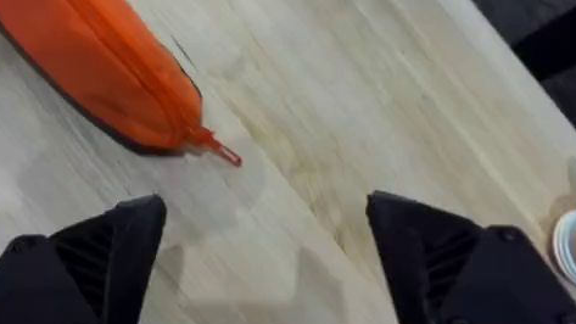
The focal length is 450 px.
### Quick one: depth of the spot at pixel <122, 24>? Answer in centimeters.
29.6

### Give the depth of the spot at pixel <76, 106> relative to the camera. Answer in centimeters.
36.1

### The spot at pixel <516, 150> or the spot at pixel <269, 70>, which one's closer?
spot at pixel <269, 70>

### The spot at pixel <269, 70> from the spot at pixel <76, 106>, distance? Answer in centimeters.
17.5

